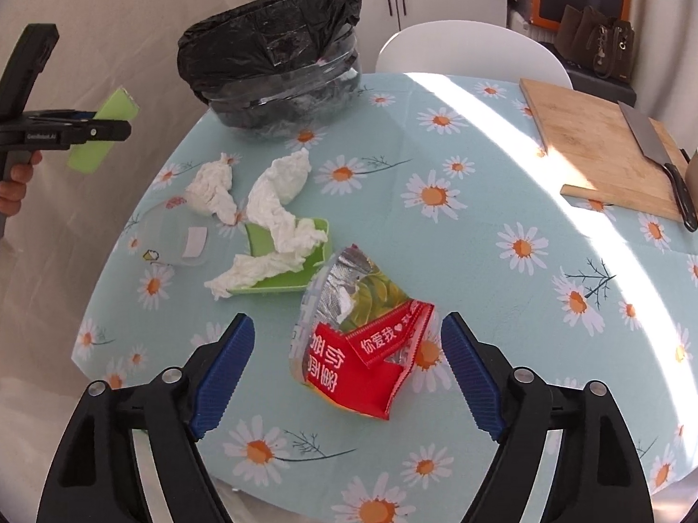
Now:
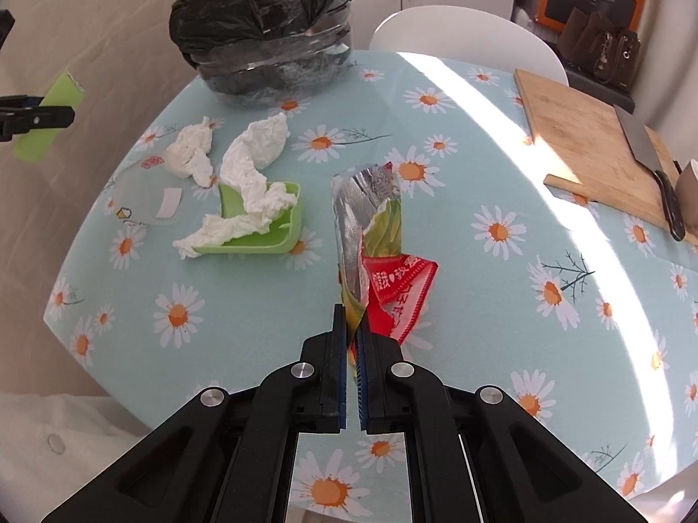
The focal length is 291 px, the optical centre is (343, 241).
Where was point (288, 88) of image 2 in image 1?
[303, 119]
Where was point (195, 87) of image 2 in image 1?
[207, 122]
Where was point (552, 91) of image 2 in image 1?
[558, 97]
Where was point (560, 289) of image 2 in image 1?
[585, 297]
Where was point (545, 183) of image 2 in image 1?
[562, 193]
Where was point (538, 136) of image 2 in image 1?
[551, 147]
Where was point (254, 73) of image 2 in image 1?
[267, 107]
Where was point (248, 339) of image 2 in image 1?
[289, 374]
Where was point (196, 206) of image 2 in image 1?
[223, 245]
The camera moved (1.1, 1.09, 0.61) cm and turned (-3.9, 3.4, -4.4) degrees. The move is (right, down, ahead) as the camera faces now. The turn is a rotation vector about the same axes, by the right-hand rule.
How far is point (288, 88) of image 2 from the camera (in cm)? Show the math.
In image 1: (303, 119)
Lens distortion: too large to triangulate
Depth ≈ 33.2 cm
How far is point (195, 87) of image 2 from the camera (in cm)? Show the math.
In image 1: (207, 122)
Lens distortion: too large to triangulate
Depth ≈ 43.7 cm
